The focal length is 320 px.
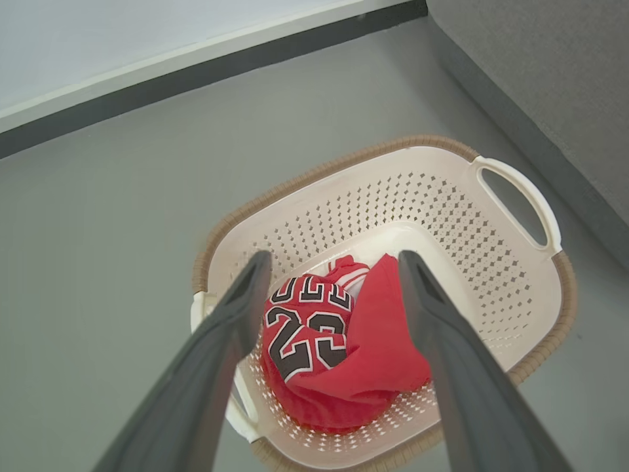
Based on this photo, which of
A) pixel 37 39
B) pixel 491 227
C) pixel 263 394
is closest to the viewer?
pixel 263 394

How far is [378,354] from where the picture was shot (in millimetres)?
277

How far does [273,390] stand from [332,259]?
0.589ft

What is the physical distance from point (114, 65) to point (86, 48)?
1.49 inches

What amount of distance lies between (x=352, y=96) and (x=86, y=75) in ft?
1.299

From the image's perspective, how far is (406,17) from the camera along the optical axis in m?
0.593

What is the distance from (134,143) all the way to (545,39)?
1.820 ft

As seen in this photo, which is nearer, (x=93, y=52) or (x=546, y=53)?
(x=546, y=53)

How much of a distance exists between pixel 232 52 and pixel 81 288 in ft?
1.345

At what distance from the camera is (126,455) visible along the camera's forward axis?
0.053m

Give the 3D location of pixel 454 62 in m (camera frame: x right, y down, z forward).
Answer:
(0.209, -0.259, 0.462)

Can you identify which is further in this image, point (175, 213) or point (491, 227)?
point (175, 213)

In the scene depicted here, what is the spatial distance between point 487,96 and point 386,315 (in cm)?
34.7

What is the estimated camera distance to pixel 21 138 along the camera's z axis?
18.96 inches

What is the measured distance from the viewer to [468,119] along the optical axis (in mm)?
503

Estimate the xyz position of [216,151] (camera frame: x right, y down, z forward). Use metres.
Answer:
(-0.147, -0.129, 0.493)

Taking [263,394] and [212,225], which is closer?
[263,394]

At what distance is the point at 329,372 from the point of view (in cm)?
26.4

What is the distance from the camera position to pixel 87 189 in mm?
468

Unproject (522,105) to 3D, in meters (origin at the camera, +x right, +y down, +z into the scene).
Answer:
(0.258, -0.162, 0.374)

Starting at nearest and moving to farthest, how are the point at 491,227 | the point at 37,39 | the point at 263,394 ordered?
1. the point at 263,394
2. the point at 491,227
3. the point at 37,39

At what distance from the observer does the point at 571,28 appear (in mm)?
290

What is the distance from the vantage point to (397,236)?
16.73 inches
